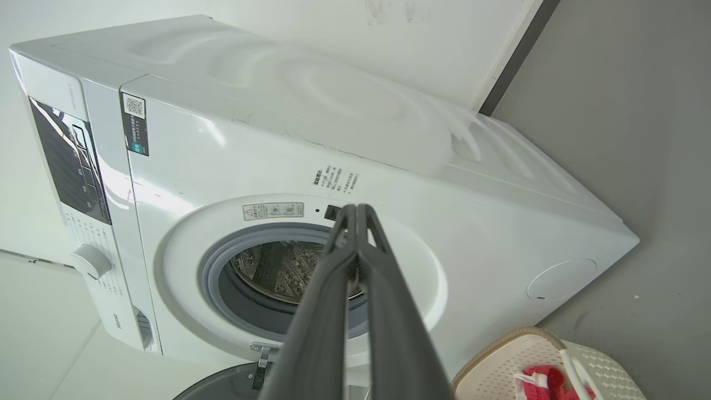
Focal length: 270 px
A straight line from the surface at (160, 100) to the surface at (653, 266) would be 27 inches long.
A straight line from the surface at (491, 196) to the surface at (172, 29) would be 23 inches long.
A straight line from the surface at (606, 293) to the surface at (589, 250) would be 5 inches long.
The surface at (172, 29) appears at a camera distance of 18 inches.
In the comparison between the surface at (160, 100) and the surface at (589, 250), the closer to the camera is the surface at (160, 100).
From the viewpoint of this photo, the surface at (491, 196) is 14 inches away.
